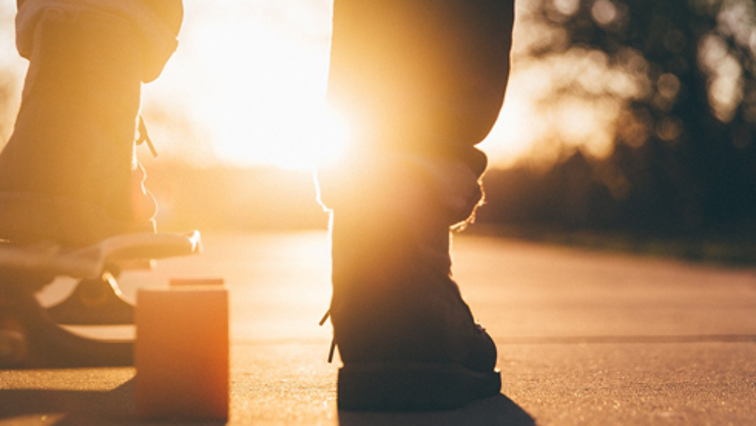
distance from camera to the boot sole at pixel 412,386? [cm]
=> 84
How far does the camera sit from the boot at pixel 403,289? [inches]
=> 33
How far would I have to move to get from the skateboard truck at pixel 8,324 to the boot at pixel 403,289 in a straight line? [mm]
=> 219
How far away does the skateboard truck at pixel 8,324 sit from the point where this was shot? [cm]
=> 81
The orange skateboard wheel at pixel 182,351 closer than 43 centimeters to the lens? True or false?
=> False
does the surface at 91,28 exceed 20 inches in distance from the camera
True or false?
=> True
